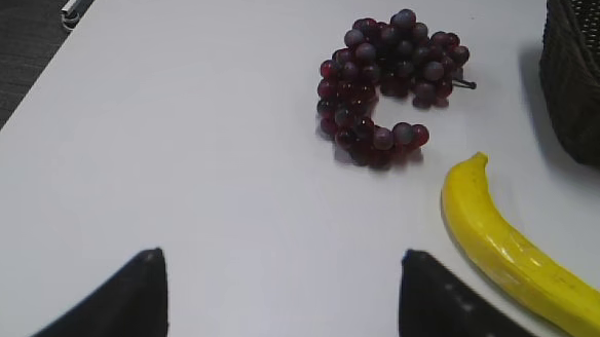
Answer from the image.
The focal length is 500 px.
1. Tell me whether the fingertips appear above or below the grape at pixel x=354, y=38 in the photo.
The fingertips appear below the grape at pixel x=354, y=38 in the photo.
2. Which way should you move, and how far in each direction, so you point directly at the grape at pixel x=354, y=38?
72 mm to the right and 7 mm up should do it.
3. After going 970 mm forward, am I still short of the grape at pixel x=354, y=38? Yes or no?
No.
